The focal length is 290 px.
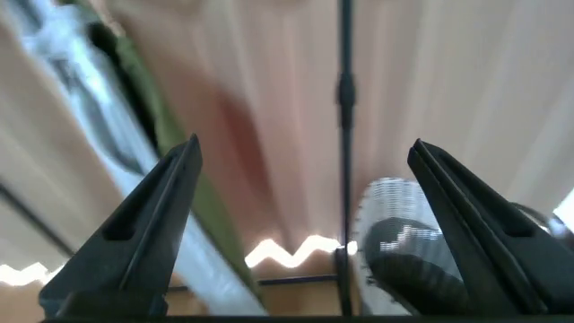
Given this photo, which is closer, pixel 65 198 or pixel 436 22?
pixel 436 22

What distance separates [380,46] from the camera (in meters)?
0.642

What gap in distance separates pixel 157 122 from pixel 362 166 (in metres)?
0.684

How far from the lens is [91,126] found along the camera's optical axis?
12.79 inches

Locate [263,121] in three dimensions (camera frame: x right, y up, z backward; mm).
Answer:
(-60, 103, -745)

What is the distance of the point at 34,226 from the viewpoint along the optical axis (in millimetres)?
917

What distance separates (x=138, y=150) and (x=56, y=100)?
0.430m

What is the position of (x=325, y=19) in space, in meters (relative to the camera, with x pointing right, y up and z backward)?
(0.077, 0.287, -0.585)

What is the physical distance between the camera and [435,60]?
26.14 inches

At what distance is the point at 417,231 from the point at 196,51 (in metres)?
0.818

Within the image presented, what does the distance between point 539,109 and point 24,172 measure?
1.377 metres

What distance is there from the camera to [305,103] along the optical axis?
0.725 meters

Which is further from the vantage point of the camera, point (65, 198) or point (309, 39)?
point (65, 198)

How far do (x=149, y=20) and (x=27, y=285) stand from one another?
3.996 feet

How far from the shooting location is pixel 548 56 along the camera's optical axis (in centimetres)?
67.4

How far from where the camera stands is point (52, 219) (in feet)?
2.971

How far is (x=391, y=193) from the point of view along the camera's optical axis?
2.841 ft

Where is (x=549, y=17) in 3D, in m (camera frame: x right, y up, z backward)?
(0.550, 0.303, -0.608)

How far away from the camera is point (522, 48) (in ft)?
2.143

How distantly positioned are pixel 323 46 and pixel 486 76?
1.357 ft

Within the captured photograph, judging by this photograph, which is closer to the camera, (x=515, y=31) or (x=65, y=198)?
(x=515, y=31)
